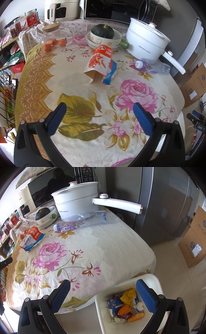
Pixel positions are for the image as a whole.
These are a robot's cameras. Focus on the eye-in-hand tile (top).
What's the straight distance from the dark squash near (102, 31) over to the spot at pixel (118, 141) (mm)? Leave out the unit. 377
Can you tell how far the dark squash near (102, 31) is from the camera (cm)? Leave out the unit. 27.7
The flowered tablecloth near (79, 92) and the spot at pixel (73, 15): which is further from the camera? spot at pixel (73, 15)
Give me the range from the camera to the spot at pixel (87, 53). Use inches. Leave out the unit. 12.8
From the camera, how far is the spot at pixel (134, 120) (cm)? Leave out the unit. 18.7
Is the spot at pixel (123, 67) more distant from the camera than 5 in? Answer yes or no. yes
